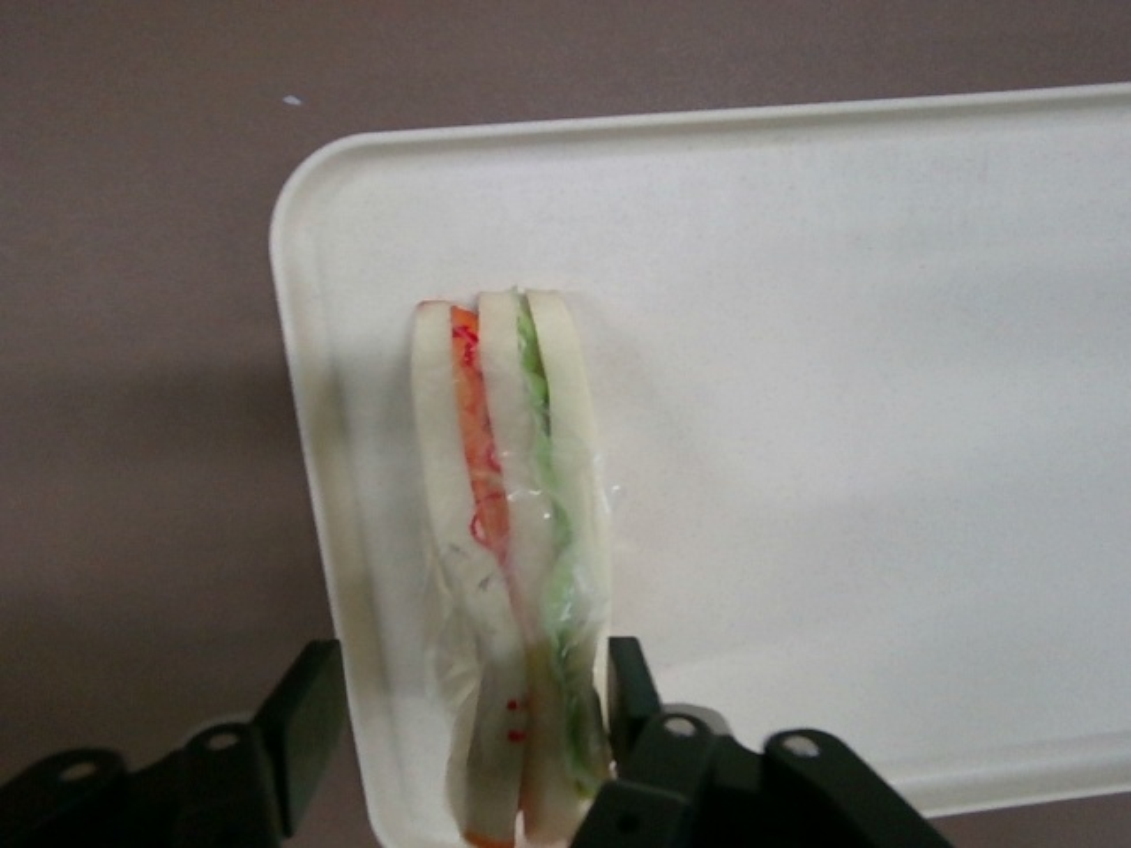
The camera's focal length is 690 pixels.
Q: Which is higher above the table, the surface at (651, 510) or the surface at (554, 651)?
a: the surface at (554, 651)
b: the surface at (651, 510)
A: a: the surface at (554, 651)
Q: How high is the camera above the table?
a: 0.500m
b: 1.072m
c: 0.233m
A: c: 0.233m
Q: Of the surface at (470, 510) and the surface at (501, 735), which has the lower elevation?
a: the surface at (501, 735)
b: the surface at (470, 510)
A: b: the surface at (470, 510)
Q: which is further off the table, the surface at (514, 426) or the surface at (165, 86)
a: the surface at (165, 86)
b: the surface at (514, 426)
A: b: the surface at (514, 426)
